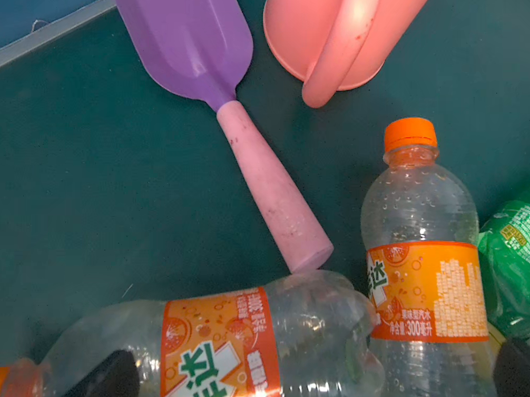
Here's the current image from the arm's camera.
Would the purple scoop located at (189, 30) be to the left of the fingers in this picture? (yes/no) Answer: yes
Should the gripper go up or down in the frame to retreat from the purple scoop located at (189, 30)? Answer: down
